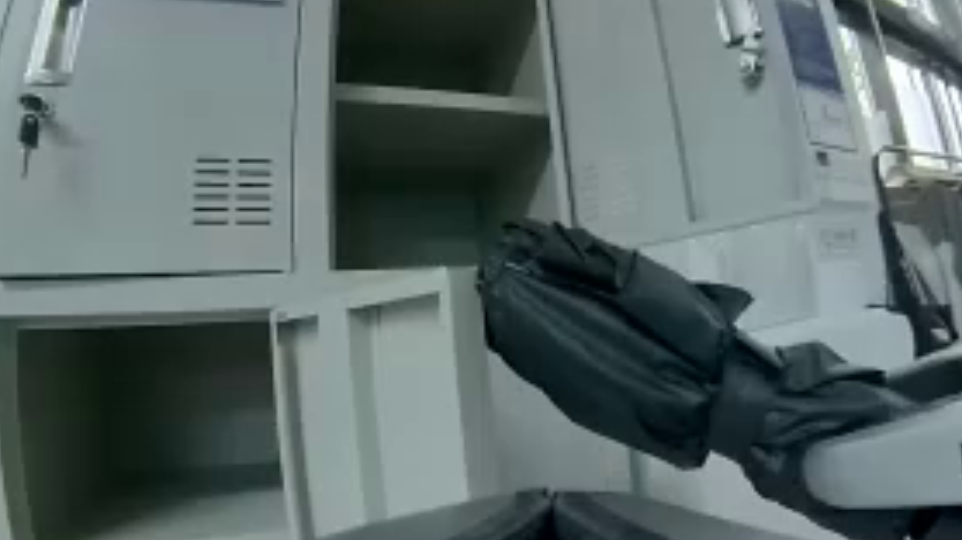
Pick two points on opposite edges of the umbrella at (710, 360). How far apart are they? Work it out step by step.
Real span ≈ 9.3 cm
Edges: (668, 463), (739, 290)
Span in the image = sqrt((739 - 668)^2 + (463 - 290)^2) = 187 px
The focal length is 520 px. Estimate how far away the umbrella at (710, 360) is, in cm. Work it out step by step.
Depth = focal length * real span / span in the image = 520 * 9.3 / 187 = 25.9 cm
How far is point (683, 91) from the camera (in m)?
0.490
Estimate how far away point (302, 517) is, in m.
0.400
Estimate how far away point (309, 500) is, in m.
0.407
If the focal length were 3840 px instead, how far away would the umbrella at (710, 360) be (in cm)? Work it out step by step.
Depth = focal length * real span / span in the image = 3840 * 9.3 / 187 = 191.0 cm
